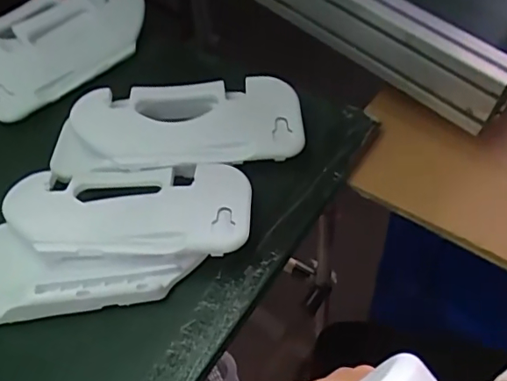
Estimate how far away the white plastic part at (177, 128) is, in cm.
62.3
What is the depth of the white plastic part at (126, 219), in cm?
55.7
